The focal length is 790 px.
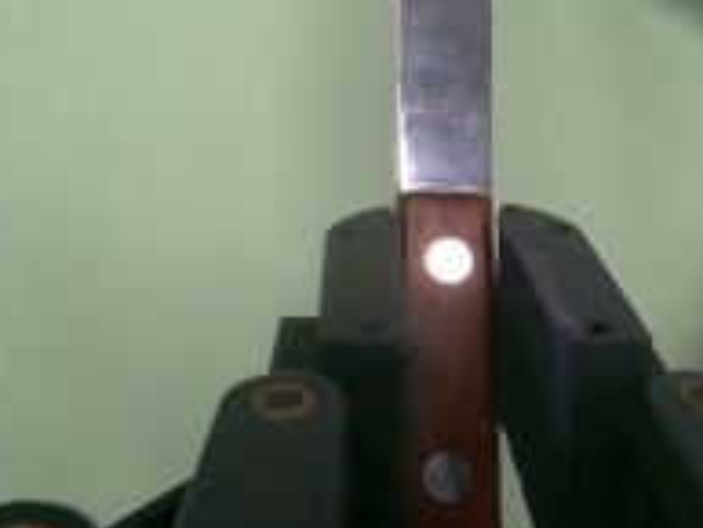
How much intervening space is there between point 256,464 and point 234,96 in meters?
0.126

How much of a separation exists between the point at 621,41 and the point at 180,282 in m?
0.105

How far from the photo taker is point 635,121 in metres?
0.157

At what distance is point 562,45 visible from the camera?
16.3 centimetres

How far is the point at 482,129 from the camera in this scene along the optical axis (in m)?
0.093

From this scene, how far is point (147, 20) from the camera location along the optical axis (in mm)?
183

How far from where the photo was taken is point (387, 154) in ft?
0.543

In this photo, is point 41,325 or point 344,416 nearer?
point 344,416

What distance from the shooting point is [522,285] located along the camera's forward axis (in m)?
0.085

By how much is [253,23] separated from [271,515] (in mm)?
142

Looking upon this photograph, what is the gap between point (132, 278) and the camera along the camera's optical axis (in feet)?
0.556

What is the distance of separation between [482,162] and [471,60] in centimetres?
1.3

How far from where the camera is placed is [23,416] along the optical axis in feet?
0.548

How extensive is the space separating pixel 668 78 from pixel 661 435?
112 millimetres

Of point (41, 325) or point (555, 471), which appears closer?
point (555, 471)

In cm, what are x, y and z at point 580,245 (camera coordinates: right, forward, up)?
(2.7, 9.1, 0.2)

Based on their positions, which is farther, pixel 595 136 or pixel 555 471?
pixel 595 136

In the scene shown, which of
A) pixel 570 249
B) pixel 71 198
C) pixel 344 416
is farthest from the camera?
pixel 71 198

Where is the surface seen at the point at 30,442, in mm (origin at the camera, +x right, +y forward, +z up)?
(-66, 166, -36)

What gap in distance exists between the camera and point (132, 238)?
0.563ft

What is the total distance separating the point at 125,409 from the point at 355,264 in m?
0.093

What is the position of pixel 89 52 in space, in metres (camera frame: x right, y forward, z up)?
(-0.061, 0.184, 0.049)

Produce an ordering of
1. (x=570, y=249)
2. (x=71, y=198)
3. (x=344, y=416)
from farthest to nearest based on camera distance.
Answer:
(x=71, y=198)
(x=570, y=249)
(x=344, y=416)
